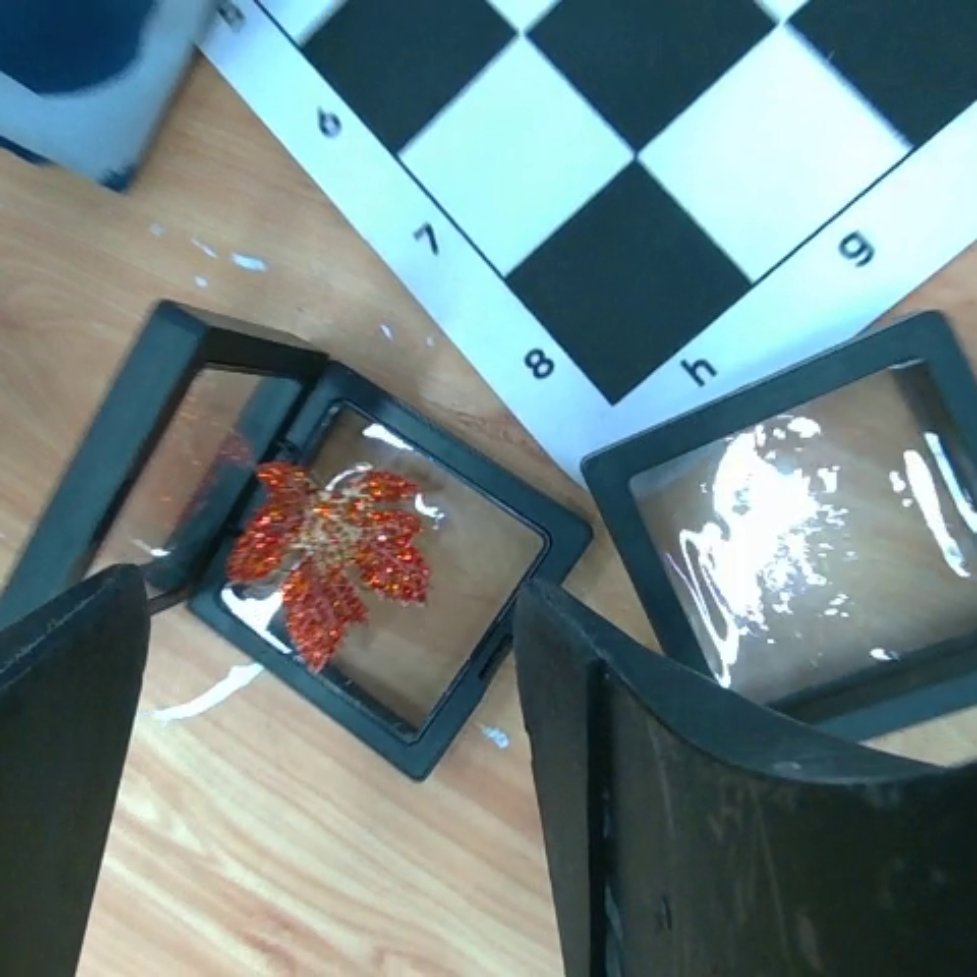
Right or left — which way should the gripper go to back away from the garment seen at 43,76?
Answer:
Right
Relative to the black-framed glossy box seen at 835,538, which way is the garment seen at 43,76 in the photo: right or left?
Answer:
Left
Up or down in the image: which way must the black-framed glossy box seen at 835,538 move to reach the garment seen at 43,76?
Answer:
Up
